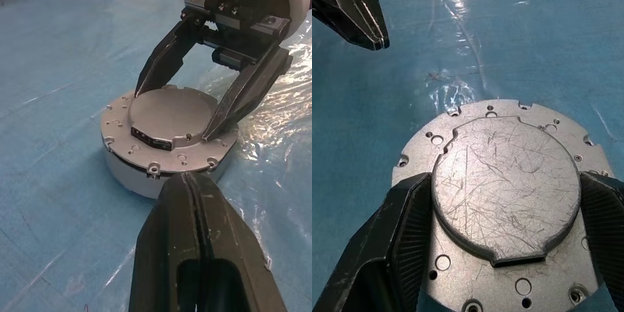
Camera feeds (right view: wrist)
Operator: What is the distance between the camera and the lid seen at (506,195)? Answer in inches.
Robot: Depth: 3.6 inches.
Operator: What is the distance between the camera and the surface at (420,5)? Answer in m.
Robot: The surface at (420,5) sits about 0.256 metres away.
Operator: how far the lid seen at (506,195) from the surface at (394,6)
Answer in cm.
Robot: It comes to 24.3 centimetres.
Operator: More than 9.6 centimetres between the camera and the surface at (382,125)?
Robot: yep
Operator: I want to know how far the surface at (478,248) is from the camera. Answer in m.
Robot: Roughly 0.083 metres.
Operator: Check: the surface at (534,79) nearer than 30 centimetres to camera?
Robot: yep
